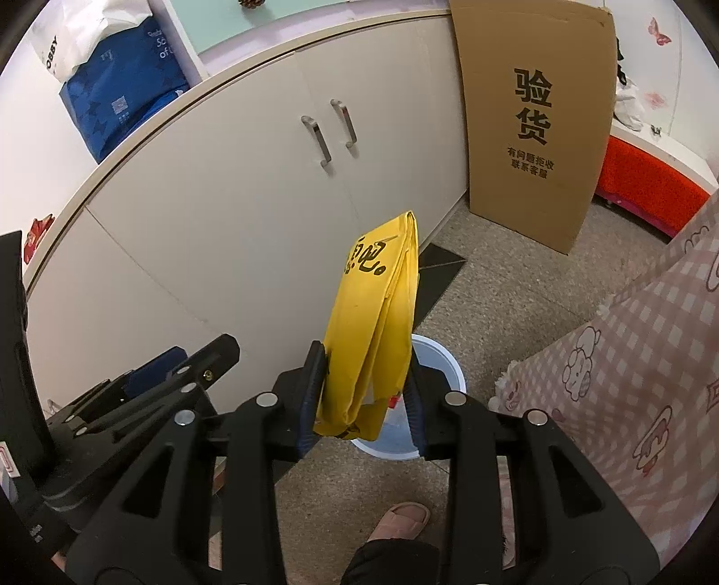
* **depth of the bin located at (443, 360):** 19.6 inches
* **depth of the spot at pixel (401, 348):** 3.4 inches
* **depth of the yellow paper bag located at (382, 315):** 3.5 inches
* **depth of the spot at pixel (430, 490):** 20.5 inches
* **depth of the spot at pixel (217, 76):** 10.2 inches
* **depth of the spot at pixel (583, 328):** 9.2 inches
